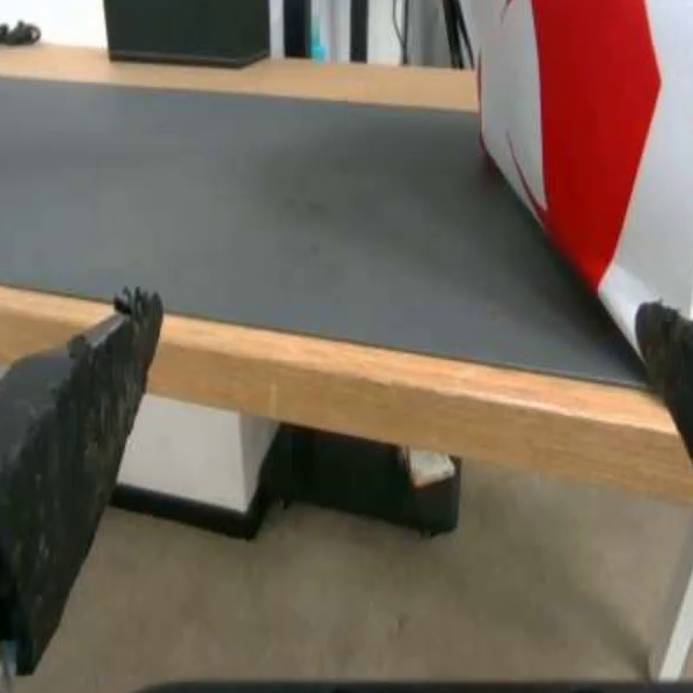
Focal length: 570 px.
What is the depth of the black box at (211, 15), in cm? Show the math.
Actual span ~ 22.6 cm
Edge pixels: (105, 14), (269, 17)
Span in the image = sqrt((269 - 105)**2 + (17 - 14)**2) = 164 px
Depth = focal length * actual span / span in the image = 570 * 22.6 / 164 = 78.5 cm
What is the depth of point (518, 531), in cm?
132.7
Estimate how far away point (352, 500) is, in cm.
130.2
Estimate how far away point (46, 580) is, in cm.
8.3
